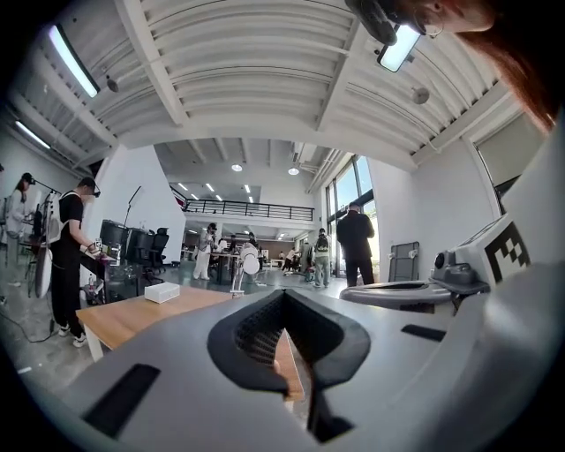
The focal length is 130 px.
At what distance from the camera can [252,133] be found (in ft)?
5.242

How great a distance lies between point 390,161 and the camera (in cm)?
180.8

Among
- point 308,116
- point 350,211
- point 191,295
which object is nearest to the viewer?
point 191,295

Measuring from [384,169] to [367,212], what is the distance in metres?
1.494

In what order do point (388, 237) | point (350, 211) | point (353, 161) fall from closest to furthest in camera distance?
point (350, 211), point (388, 237), point (353, 161)

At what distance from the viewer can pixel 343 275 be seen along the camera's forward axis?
4.998 meters

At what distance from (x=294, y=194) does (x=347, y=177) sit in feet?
10.418

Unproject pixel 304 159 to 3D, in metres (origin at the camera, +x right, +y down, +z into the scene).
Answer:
(0.989, -3.097, 5.776)

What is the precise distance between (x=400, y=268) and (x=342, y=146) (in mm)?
2491

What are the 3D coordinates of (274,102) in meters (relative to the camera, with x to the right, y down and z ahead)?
(-0.100, -1.581, 1.349)

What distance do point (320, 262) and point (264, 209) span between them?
4.583 meters

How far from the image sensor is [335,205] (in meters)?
5.966

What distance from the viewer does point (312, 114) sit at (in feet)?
4.856

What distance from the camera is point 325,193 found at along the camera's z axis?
22.751 ft

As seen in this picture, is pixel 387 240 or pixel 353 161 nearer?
pixel 387 240

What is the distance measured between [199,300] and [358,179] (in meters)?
5.290

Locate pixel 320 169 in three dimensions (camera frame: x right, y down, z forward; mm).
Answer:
(1819, -2721, 5960)

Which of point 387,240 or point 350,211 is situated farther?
point 387,240

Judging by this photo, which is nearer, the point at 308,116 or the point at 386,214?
the point at 308,116

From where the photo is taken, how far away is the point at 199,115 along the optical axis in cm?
142.6

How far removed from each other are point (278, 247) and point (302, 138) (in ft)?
21.703

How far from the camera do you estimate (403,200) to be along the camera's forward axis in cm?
220.9

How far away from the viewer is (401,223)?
2232 mm
